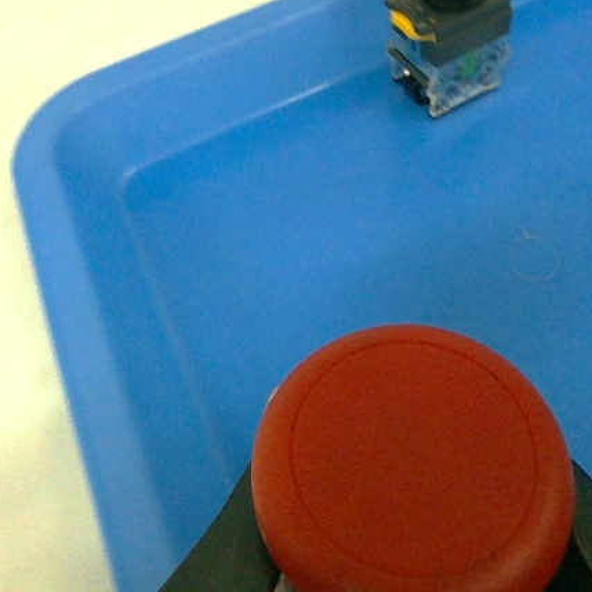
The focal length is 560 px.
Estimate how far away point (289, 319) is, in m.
0.176
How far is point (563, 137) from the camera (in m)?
0.204
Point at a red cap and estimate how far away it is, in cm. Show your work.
Position in the image: (414, 460)
Endpoints: (253, 458), (570, 458)
Size in pixels = 570 - 253 = 317 px
True size ≈ 4.0 cm
Distance from the camera = focal length * true size / size in pixels = 560 * 4.0 / 317 = 7.1 cm
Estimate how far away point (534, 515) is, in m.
0.063
